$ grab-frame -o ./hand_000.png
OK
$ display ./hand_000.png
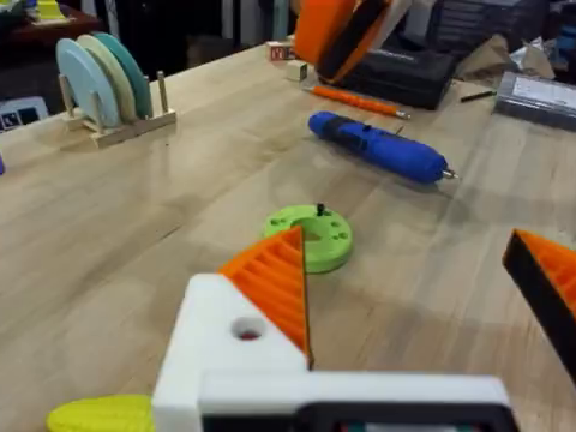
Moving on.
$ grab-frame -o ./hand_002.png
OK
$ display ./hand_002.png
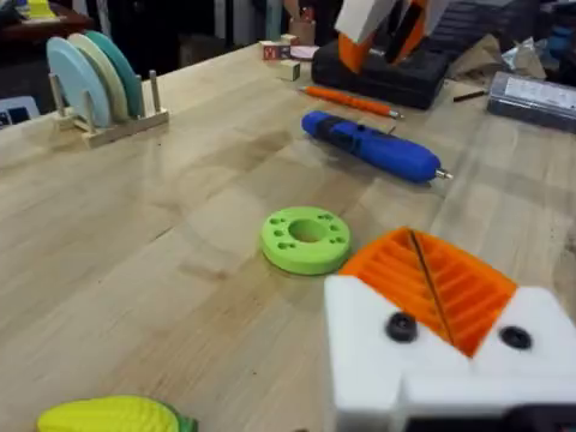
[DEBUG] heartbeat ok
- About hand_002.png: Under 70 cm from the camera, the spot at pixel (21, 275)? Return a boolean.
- True
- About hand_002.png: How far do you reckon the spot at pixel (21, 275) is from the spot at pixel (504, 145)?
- 65.9 cm.
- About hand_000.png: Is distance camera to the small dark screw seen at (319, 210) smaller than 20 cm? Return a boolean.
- False
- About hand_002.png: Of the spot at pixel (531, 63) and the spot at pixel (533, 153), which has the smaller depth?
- The spot at pixel (533, 153).
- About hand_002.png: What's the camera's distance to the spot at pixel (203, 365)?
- 32.3 cm.
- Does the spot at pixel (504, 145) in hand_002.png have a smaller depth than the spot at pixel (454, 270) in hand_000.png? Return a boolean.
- False
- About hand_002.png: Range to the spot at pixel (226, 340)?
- 34.3 cm.
